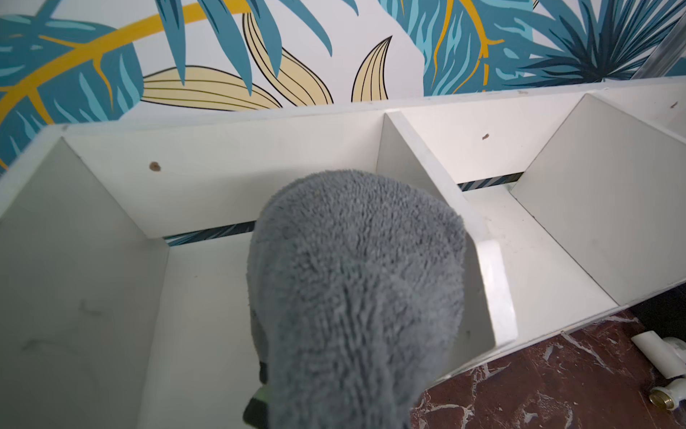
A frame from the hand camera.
**Question:** So how far away from us is the surface at (558, 174) in this picture? A rough figure will do.
**Answer:** approximately 24cm

**Question:** So how far away from us is the surface at (577, 15) in this picture? A rough figure will do.
**Answer:** approximately 42cm

**Question:** So how far away from us is the surface at (300, 61) in this picture? A rough figure will do.
**Answer:** approximately 35cm

**Question:** So how far away from us is the surface at (460, 178) in this picture? A rough figure will do.
**Answer:** approximately 24cm

**Question:** So how far away from us is the surface at (429, 70) in this picture? A rough figure will do.
**Answer:** approximately 41cm

**Question:** So how far away from us is the surface at (192, 56) in this picture? A rough figure will do.
**Answer:** approximately 31cm

